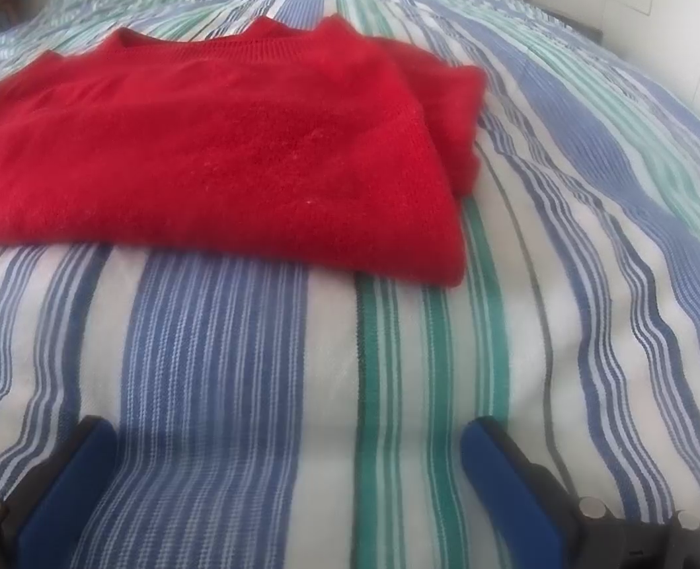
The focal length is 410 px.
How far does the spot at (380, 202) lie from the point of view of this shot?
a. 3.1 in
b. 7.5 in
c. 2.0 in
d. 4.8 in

d

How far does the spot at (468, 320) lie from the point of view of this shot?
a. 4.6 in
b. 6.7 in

a

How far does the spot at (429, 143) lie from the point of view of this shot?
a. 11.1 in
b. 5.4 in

b

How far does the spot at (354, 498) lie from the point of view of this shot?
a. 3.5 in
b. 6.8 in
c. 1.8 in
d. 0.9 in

a

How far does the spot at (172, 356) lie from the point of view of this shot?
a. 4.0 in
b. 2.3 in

a

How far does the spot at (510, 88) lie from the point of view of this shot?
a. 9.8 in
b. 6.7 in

a

